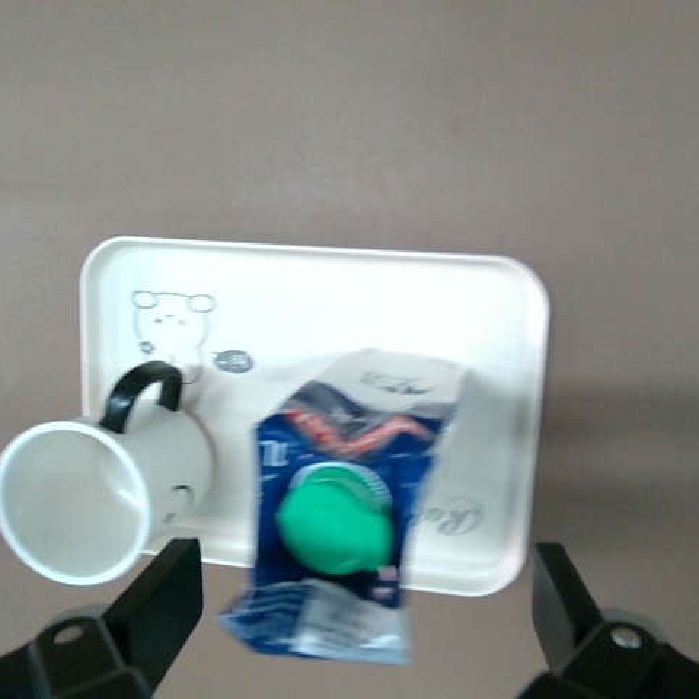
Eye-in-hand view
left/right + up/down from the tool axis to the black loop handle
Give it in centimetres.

14.3 to the left, 2.7 up

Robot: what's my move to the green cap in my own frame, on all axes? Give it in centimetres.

1.3 to the left, 0.6 up, 1.1 forward

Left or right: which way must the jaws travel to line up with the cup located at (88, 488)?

left

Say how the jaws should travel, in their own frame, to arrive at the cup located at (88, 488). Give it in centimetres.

20.3 to the left, 5.6 down, 20.7 forward

